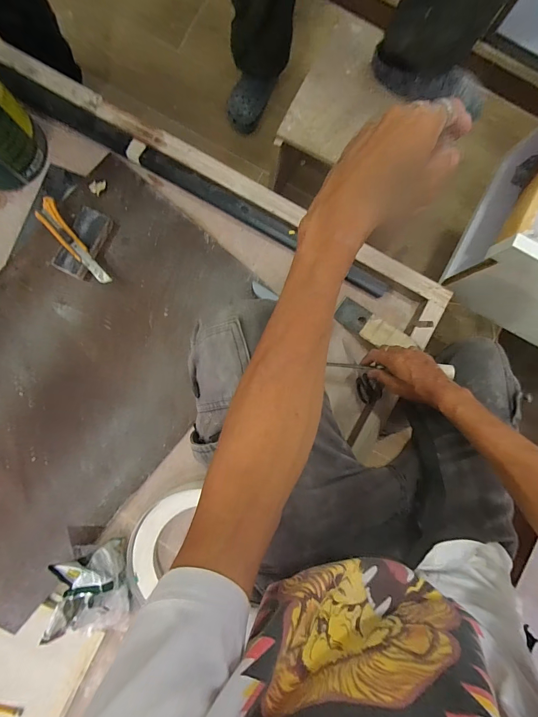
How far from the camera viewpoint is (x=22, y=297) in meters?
0.662

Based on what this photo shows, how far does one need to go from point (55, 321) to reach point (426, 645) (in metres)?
0.712

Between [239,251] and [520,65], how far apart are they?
1064 millimetres

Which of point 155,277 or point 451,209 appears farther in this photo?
point 451,209

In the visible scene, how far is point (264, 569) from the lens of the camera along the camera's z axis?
0.373 m

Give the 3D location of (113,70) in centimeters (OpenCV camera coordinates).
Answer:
(-52.4, -96.8, 115.2)

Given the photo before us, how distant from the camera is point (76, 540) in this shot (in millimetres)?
637

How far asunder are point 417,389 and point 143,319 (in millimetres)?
492

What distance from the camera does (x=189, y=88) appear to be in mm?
1125

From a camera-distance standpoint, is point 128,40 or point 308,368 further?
point 128,40

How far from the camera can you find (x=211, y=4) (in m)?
1.100

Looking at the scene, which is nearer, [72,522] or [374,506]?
[374,506]

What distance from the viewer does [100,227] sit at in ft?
2.142

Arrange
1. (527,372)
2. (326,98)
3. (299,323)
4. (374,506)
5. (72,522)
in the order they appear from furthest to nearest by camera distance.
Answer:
1. (527,372)
2. (326,98)
3. (72,522)
4. (374,506)
5. (299,323)

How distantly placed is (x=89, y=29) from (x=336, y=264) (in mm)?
1504

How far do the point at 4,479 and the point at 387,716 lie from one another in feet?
2.251

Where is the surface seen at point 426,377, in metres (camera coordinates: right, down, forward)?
(0.235, 0.028, 0.509)

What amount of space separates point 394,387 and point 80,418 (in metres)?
0.560

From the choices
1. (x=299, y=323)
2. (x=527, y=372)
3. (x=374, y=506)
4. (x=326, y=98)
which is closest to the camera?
(x=299, y=323)

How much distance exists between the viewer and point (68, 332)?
0.645 metres

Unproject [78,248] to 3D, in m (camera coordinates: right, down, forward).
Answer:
(-0.352, -0.202, 0.630)

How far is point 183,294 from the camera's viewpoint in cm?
66.6

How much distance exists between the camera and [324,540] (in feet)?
1.245
